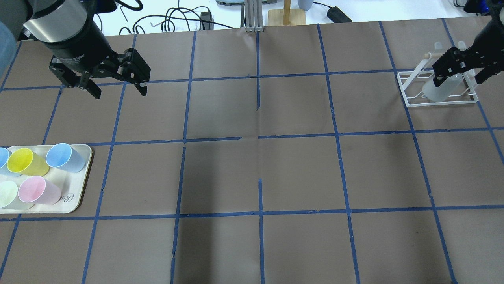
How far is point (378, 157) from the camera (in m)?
0.833
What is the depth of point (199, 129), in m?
0.908
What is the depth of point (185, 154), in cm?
87.2
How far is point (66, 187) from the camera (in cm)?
84.5
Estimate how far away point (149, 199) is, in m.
0.826
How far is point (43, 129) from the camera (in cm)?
94.6
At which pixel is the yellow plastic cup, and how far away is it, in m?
(22, 160), 0.841 m
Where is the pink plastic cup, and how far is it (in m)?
(36, 189), 0.809 m
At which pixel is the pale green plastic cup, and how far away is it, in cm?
(9, 195), 80.2 cm
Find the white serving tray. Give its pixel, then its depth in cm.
(71, 186), 84.7 cm
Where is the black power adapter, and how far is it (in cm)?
(335, 14), 116.4 cm
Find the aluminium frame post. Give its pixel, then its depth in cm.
(253, 8), 97.2 cm
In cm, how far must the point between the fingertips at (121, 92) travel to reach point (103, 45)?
13.5
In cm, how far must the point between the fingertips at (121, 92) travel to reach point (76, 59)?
14.3
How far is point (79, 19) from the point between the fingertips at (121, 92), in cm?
18.7
